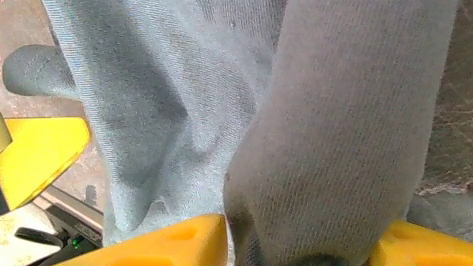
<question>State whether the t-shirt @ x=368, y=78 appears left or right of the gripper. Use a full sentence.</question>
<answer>The t-shirt @ x=368, y=78 lies to the gripper's right.</answer>
